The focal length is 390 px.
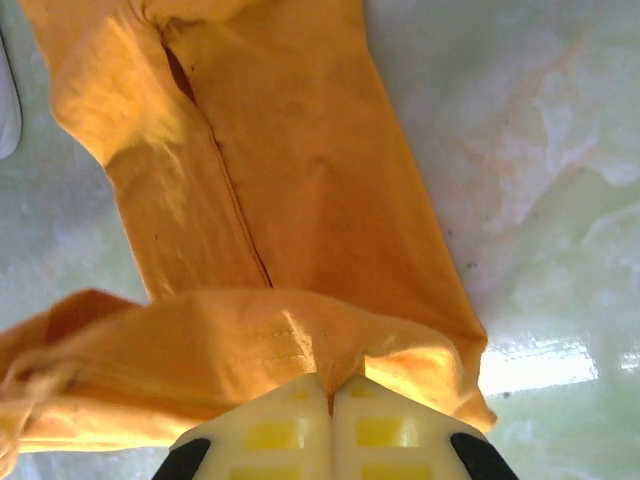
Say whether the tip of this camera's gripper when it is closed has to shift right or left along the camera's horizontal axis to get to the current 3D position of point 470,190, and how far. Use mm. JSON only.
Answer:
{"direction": "right", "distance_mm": 68}

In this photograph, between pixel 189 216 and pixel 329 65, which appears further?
pixel 189 216

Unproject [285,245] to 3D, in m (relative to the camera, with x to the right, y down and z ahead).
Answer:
(-0.021, 0.003, 0.224)

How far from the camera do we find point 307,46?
7.58 inches

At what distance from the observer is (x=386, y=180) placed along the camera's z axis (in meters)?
0.193

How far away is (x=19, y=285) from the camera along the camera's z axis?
1.186ft

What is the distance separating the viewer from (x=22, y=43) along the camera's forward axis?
0.284 metres

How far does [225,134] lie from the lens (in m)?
0.224

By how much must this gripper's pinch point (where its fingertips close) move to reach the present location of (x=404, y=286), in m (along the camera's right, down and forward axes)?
(0.040, -0.013, 0.106)

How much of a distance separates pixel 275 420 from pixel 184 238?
20.5 centimetres

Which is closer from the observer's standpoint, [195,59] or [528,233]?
[528,233]

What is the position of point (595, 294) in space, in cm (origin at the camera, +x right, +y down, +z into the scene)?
(12.3, 2.4, 17.4)

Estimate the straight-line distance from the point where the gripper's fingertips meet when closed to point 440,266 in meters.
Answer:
0.117

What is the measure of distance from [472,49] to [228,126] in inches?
5.19

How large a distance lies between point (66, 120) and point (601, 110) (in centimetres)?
28.3

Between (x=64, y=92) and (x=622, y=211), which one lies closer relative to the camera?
(x=622, y=211)

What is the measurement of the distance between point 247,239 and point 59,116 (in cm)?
13.8

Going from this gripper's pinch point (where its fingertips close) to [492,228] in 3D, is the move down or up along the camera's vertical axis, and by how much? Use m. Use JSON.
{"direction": "up", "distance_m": 0.042}

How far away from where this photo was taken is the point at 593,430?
0.615ft

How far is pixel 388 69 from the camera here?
0.187m

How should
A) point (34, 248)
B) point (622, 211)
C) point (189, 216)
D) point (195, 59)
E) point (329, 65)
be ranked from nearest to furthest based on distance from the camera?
point (622, 211)
point (329, 65)
point (195, 59)
point (189, 216)
point (34, 248)

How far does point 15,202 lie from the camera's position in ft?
1.093

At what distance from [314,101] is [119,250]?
0.194 m

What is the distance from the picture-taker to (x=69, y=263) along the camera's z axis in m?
0.322

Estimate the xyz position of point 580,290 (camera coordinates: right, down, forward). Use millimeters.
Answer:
(117, 23, 176)

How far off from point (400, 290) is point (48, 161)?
0.290 metres

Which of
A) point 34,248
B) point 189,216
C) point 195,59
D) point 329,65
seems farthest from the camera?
point 34,248
